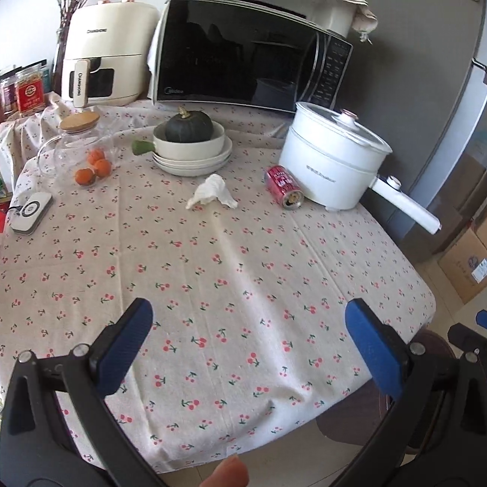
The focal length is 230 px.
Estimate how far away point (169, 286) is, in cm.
27.8
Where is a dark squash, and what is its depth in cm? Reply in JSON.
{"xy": [188, 128], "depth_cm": 39.4}
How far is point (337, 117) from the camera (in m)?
0.429
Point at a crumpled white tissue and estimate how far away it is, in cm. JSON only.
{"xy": [211, 192], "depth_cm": 35.4}
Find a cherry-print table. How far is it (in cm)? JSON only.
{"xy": [221, 270], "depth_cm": 31.6}
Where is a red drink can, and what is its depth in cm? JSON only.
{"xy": [284, 185], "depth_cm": 41.3}
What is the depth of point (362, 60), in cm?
53.3
